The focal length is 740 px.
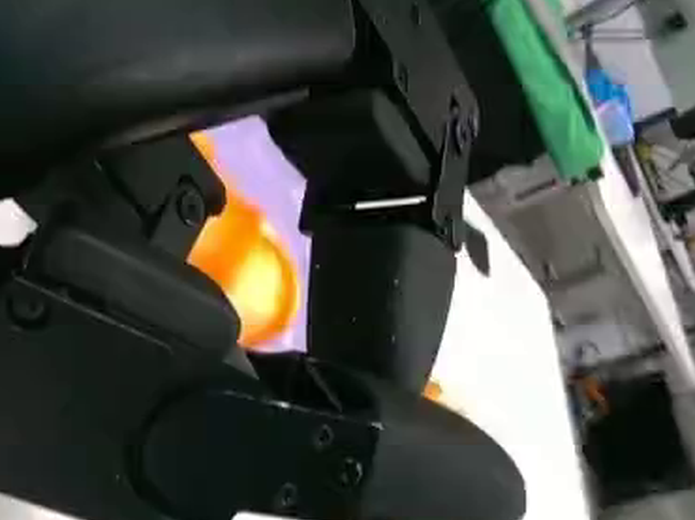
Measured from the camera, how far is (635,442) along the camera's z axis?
235.1 cm

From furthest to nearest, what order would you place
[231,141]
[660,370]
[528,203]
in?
[660,370]
[528,203]
[231,141]

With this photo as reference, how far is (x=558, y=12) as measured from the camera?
1221 millimetres

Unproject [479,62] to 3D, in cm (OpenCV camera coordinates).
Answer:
(16.7, -24.9, 93.2)

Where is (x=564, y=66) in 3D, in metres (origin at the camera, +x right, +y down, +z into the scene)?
(0.282, -0.253, 0.958)

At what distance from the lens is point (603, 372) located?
2.503m

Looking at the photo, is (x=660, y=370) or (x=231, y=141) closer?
(x=231, y=141)

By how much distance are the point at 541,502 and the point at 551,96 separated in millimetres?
556

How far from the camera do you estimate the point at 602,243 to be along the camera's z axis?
1.272 m

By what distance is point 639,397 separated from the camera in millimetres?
2381

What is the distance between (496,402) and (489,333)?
73mm

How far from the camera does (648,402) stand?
2357 millimetres

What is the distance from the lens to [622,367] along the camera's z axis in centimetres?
246.1

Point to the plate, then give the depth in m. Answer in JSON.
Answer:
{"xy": [254, 149], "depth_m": 0.395}

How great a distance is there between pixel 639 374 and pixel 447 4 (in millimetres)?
1876

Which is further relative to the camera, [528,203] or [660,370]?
[660,370]

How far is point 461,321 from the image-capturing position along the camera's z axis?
59.3 centimetres

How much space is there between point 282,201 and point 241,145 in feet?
0.127

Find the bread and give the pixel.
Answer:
(241,256)
